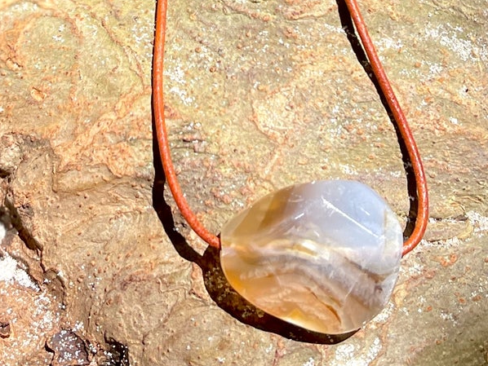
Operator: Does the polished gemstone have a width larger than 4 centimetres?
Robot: no
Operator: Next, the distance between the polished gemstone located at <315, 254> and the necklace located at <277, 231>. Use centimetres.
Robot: 0.7 centimetres
